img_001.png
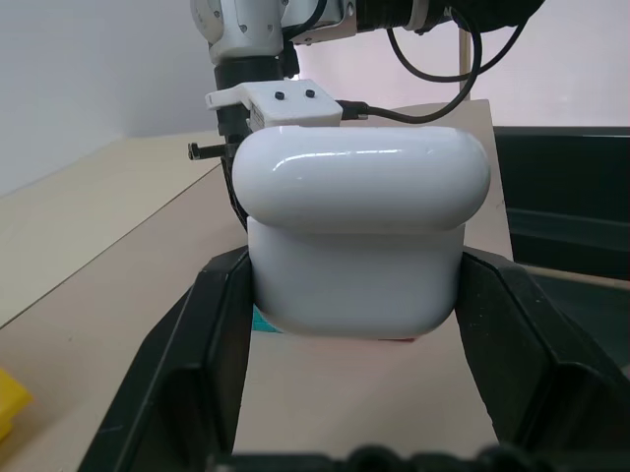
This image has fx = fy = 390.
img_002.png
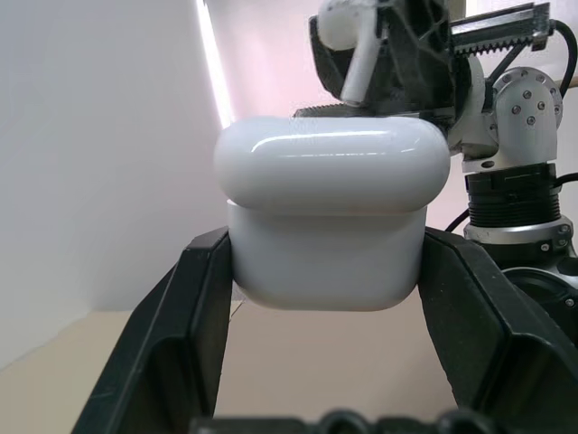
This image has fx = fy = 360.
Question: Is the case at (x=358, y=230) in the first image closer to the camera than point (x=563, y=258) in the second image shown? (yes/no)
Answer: yes

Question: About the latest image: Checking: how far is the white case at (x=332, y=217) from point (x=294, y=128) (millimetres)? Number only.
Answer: 22

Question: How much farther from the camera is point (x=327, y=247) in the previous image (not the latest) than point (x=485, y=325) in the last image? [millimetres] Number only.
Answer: 22

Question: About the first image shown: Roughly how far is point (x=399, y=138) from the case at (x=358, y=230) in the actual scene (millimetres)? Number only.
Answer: 19

